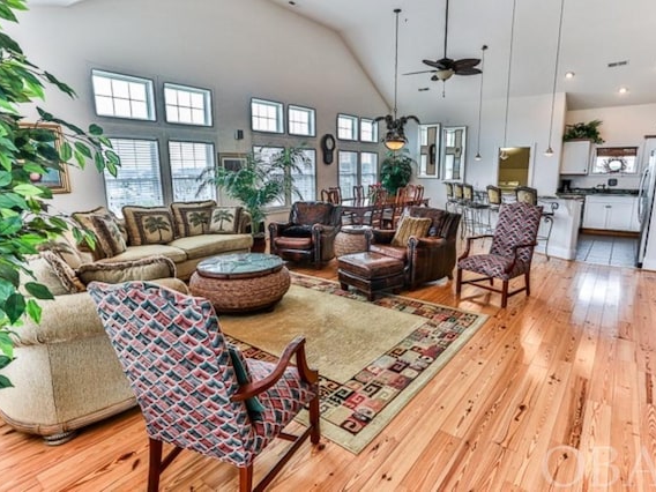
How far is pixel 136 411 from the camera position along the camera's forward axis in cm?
248

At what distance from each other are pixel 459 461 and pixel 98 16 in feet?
20.6

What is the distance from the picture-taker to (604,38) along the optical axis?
21.0ft

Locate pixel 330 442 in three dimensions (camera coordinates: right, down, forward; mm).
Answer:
(18, 1088, 2142)

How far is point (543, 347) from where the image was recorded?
10.5 feet

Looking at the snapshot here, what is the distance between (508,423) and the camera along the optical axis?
2.26 metres

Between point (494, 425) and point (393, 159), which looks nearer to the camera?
point (494, 425)

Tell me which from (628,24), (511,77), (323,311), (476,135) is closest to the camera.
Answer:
(323,311)

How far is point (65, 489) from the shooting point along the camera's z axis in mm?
1894

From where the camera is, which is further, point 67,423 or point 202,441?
point 67,423

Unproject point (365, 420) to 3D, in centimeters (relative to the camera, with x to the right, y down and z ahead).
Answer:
(23, 105, 231)

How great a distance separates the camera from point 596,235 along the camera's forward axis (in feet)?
28.1

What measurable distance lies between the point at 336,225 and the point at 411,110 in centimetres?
629

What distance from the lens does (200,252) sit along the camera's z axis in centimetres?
506

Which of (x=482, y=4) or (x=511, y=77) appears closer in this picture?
(x=482, y=4)

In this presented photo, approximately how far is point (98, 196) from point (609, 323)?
20.6 feet

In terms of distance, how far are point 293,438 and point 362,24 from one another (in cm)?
815

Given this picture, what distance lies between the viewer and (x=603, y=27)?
617 cm

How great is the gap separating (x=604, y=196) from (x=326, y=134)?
630cm

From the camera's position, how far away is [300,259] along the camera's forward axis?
5702mm

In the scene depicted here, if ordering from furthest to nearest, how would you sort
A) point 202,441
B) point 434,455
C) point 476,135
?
1. point 476,135
2. point 434,455
3. point 202,441

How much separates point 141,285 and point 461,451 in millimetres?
1808

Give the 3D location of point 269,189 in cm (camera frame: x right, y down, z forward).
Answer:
(-94, -91, 634)
